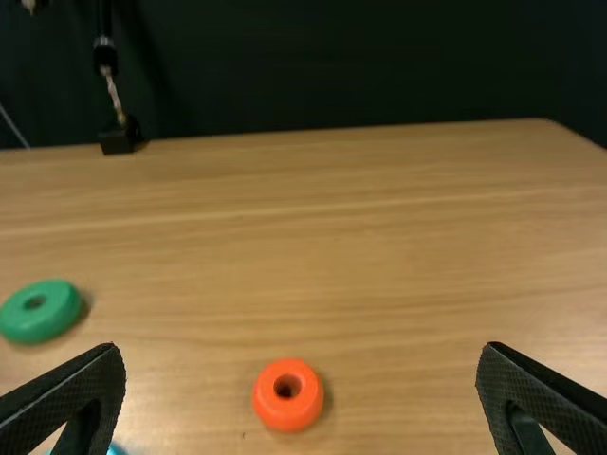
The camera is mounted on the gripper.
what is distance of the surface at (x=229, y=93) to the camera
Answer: 662 millimetres.
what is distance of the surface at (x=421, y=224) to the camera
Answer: 388 millimetres.
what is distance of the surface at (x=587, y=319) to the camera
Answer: 280 millimetres.
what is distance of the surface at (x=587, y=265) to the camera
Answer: 327 millimetres.
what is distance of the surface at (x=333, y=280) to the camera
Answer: 326 millimetres.
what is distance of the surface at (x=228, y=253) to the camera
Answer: 361 millimetres.
